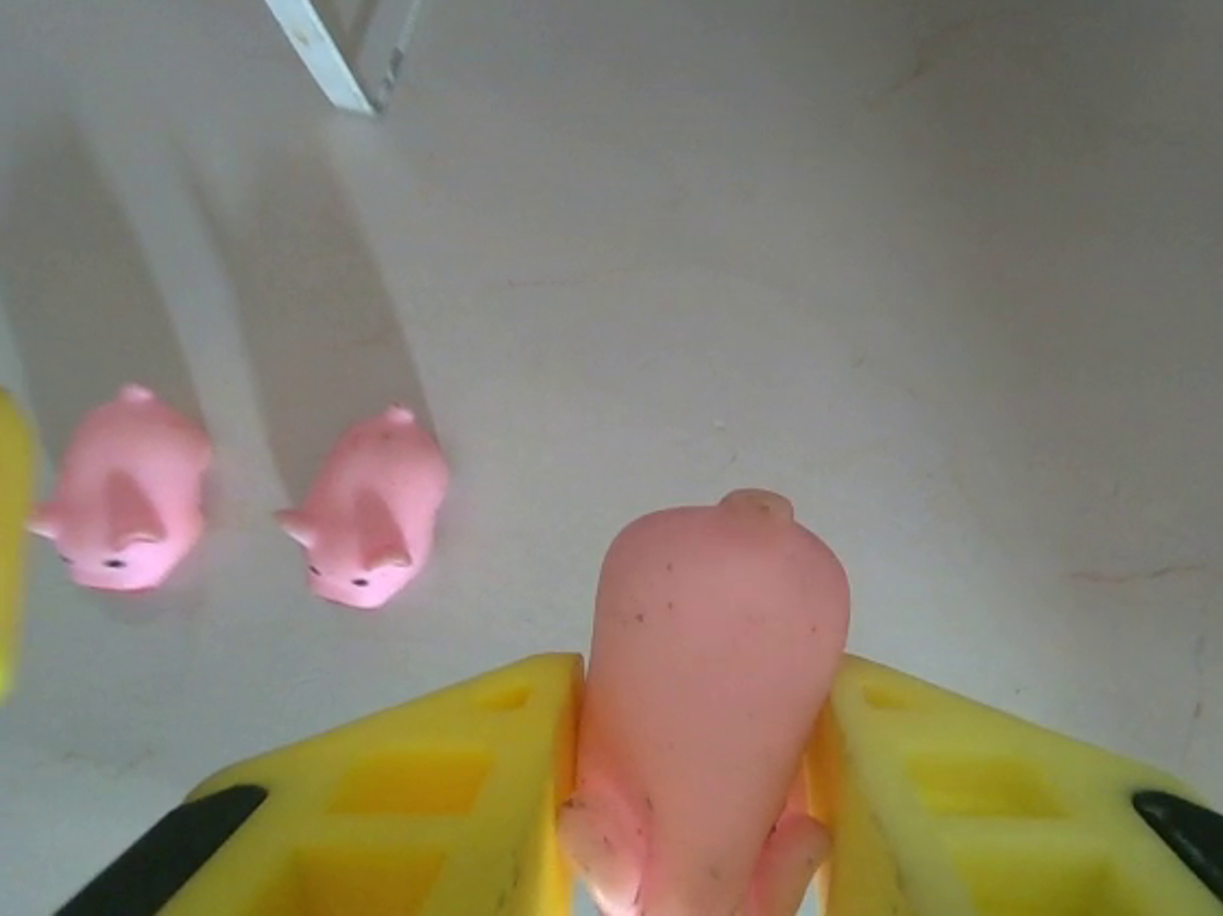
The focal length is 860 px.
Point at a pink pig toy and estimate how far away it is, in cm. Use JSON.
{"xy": [722, 605], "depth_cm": 8.2}
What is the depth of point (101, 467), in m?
0.20
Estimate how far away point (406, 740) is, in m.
0.07
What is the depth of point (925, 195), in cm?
24.4
